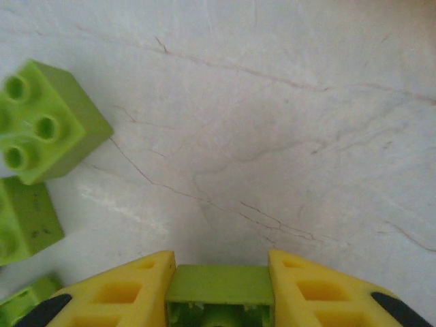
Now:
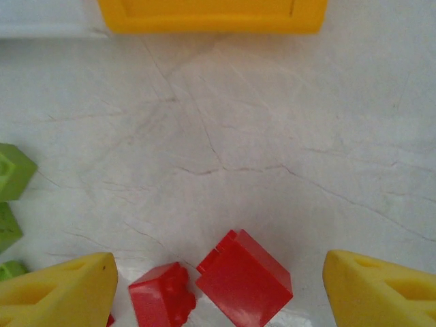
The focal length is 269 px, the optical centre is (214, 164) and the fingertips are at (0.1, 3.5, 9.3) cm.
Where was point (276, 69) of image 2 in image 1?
out of view
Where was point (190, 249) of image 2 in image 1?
out of view
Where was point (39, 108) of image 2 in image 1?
[139, 18]
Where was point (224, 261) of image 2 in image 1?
out of view
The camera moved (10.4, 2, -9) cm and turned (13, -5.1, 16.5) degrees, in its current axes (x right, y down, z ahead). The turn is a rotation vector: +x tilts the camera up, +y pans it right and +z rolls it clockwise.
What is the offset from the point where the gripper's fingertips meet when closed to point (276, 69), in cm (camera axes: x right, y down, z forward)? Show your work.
Match in image 1: out of view, so can't triangulate
Depth ≈ 16.4 cm
Right of the camera = (x - centre x) × depth / focal length = (276 - 214) × 16.4 / 269 = 3.8 cm
Down from the camera = (y - centre y) × depth / focal length = (69 - 164) × 16.4 / 269 = -5.8 cm
From the fingertips = (right, down, depth) - fingertips = (3.8, -5.8, 16.4) - (0.1, 3.5, 9.3) = (3.7, -9.3, 7.1) cm
Would closing now pinch that exact spot? no
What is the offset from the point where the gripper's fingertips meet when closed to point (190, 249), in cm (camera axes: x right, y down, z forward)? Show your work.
Match in image 1: out of view, so can't triangulate
Depth ≈ 17.1 cm
Right of the camera = (x - centre x) × depth / focal length = (190 - 214) × 17.1 / 269 = -1.5 cm
Down from the camera = (y - centre y) × depth / focal length = (249 - 164) × 17.1 / 269 = 5.4 cm
From the fingertips = (right, down, depth) - fingertips = (-1.5, 5.4, 17.1) - (0.1, 3.5, 9.3) = (-1.6, 1.9, 7.8) cm
Would closing now pinch that exact spot? no
